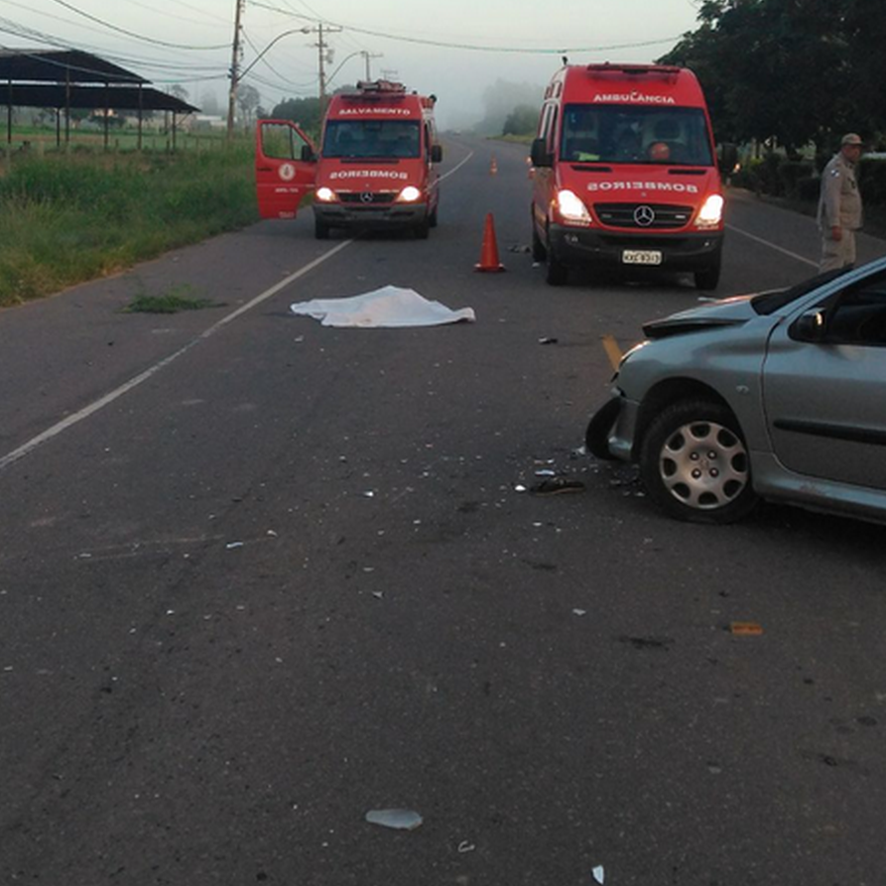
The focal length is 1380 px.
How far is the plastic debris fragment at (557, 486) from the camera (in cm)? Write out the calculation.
Opposite edges: (531, 486), (585, 486)
Actual span ≈ 29.1 cm
Span in pixels = 585 - 531 = 54 px
Depth = focal length · actual span / span in pixels = 1380 · 29.1 / 54 = 743.7 cm
